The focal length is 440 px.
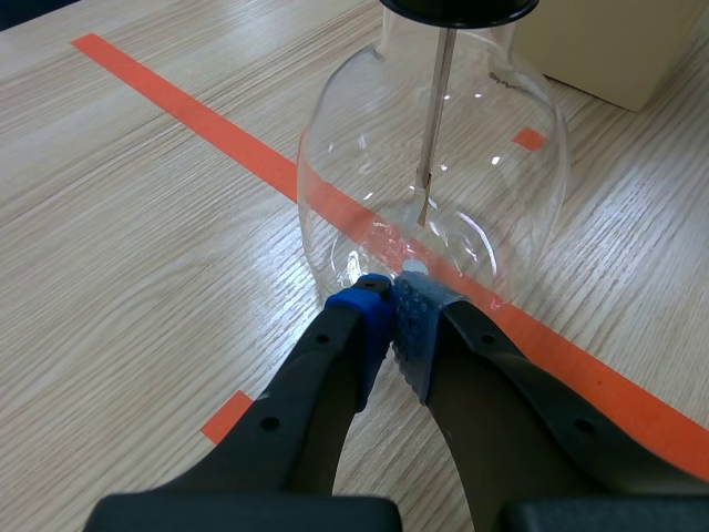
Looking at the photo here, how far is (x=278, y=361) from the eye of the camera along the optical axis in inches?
6.84

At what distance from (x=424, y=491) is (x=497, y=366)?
8.5 centimetres

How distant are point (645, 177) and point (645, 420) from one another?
13.2 cm

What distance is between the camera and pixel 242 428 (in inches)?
2.64

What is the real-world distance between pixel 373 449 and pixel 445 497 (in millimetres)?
28

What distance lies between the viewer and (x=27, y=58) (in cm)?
32.0

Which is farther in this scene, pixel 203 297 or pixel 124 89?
pixel 124 89

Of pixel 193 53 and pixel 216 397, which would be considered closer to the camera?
pixel 216 397

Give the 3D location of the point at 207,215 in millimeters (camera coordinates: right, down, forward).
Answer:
(-76, -30, 221)

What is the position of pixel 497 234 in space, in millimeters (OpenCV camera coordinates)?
(64, -19, 200)

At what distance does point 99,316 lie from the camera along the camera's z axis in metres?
0.190

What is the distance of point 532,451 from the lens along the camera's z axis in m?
0.070

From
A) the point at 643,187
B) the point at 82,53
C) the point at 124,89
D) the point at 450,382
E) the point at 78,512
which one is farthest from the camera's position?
the point at 82,53

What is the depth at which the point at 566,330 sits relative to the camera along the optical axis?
176 mm

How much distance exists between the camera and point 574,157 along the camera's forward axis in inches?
9.23

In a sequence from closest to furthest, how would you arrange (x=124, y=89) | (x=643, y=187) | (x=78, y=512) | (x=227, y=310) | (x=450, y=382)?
1. (x=450, y=382)
2. (x=78, y=512)
3. (x=227, y=310)
4. (x=643, y=187)
5. (x=124, y=89)

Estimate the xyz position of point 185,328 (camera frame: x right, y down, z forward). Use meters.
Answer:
(-0.073, 0.023, 0.185)

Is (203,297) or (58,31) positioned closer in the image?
(203,297)

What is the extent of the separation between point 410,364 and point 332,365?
1.63 inches

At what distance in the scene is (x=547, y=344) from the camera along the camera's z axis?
6.81 inches

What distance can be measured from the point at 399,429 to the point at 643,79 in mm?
235

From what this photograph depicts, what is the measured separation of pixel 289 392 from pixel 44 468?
13.8 cm

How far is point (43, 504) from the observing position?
148 millimetres
